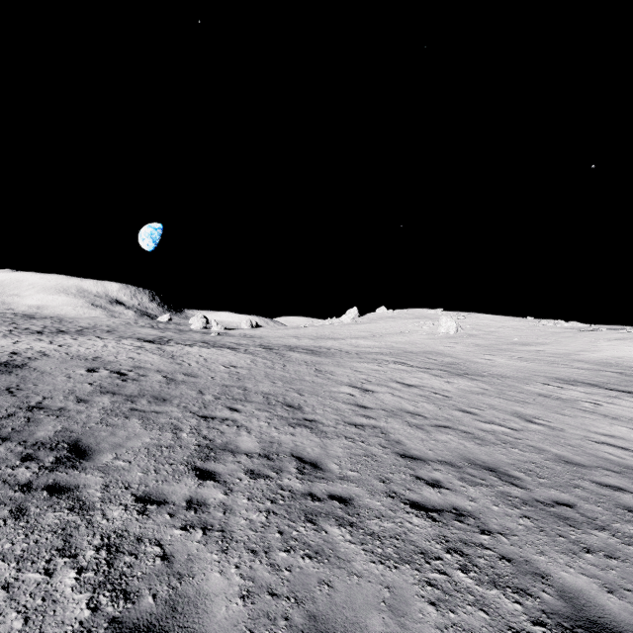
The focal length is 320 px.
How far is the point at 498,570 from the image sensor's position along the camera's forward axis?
12.5ft

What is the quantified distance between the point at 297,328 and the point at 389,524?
56014 mm

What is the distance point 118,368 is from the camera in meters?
14.0

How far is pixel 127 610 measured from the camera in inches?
109

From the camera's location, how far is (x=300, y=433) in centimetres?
794

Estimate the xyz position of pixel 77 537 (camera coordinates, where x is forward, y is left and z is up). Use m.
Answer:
(3.58, 2.70, -2.50)

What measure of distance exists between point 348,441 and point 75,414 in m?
6.66

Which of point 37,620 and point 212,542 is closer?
point 37,620

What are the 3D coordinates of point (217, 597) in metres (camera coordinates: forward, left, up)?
(2.99, 0.94, -2.66)

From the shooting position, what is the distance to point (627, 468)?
775cm

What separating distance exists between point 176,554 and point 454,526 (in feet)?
12.3

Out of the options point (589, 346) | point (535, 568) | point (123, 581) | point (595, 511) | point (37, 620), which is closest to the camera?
point (37, 620)

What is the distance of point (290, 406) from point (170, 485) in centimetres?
561

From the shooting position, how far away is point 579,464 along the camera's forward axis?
771 cm

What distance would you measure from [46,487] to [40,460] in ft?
3.49

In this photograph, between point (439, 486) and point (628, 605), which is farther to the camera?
point (439, 486)

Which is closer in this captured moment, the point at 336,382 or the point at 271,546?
the point at 271,546

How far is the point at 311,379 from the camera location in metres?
15.5

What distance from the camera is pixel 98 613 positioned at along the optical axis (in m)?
2.71

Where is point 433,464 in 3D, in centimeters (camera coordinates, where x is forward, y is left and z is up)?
(687, -254, -321)

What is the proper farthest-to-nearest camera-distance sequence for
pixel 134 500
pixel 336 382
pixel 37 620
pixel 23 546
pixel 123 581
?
pixel 336 382 → pixel 134 500 → pixel 23 546 → pixel 123 581 → pixel 37 620

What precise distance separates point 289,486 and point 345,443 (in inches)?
101

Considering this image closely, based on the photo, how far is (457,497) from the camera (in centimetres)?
549
